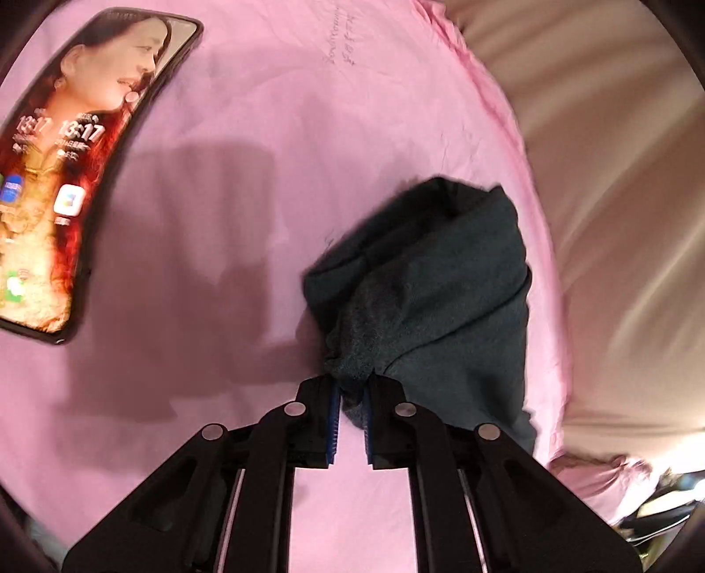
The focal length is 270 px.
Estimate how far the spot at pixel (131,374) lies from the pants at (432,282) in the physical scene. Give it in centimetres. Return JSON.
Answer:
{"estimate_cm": 12.5}
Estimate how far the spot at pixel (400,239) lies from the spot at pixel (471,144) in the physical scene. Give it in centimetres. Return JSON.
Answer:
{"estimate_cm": 23.0}
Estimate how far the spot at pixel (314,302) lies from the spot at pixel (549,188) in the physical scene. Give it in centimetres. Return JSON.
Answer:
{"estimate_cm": 49.5}
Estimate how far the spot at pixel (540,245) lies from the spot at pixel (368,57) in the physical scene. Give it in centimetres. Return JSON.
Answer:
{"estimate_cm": 46.3}
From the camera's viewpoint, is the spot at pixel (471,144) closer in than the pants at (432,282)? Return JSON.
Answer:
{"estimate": false}
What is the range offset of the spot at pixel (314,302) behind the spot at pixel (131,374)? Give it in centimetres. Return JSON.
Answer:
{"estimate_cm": 5.4}
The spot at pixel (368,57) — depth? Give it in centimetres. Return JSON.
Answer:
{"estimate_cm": 16.2}
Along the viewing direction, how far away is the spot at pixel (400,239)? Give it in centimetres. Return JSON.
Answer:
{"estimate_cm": 14.3}
